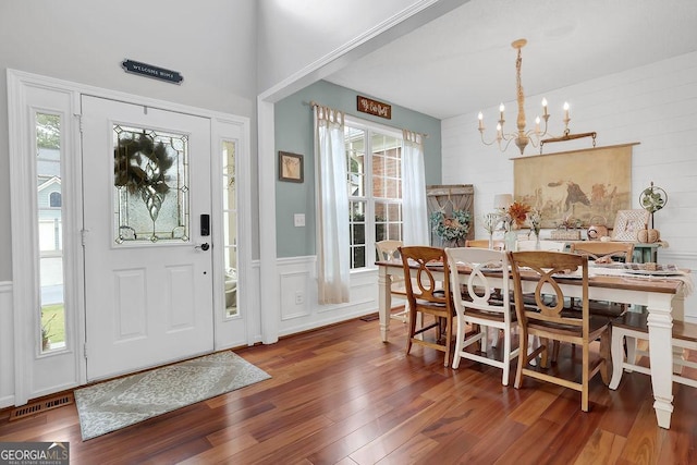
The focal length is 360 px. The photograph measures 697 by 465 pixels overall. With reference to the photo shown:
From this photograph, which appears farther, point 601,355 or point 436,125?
point 436,125

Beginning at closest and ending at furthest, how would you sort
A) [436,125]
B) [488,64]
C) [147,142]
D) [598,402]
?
[598,402] < [147,142] < [488,64] < [436,125]

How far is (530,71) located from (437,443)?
4011mm

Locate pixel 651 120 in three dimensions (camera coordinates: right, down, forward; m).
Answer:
(3.35, -1.24, 4.01)

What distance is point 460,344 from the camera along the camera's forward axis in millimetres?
2820

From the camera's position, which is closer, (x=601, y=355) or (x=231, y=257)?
(x=601, y=355)

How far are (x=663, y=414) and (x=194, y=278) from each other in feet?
11.0

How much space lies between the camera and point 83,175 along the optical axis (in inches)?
103

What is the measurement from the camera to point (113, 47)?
273cm

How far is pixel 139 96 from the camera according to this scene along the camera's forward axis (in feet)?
9.35

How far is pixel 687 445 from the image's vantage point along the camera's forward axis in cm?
182

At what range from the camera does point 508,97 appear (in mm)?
4922

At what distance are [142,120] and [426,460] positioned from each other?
304cm

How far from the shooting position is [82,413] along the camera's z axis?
225 centimetres

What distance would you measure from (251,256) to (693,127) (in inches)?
185

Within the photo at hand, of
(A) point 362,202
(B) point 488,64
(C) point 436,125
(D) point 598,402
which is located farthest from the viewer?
(C) point 436,125

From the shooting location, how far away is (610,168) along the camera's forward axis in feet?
14.1

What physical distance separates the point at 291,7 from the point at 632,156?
4027 millimetres

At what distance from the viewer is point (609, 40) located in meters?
3.46

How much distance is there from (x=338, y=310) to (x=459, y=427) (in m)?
2.39

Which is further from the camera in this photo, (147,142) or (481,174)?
(481,174)

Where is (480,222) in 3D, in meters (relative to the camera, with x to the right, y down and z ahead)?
(2.00, -0.15, 5.48)

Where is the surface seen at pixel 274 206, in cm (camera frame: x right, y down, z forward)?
(-74, -26, 364)
